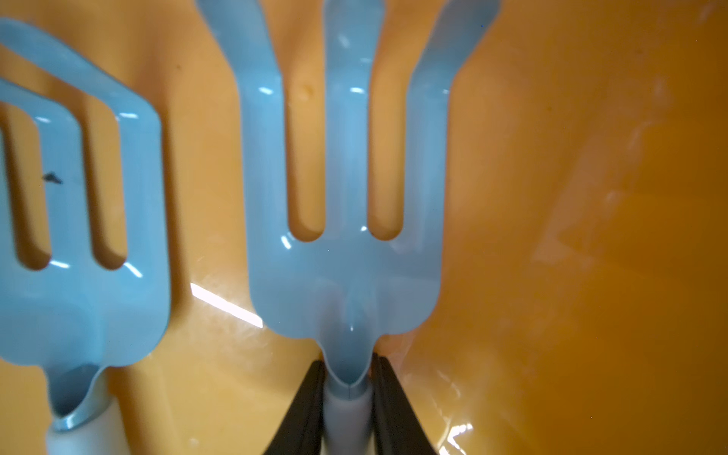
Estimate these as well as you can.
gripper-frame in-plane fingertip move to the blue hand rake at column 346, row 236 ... Left: 0.3 cm; up: 4.7 cm.
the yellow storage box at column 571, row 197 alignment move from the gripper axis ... Right: 7.6 cm; up: 5.7 cm.
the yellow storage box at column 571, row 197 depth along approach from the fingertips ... 2.3 cm.
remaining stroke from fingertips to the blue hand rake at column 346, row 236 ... 1.2 cm.
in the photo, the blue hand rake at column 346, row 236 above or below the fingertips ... Above.
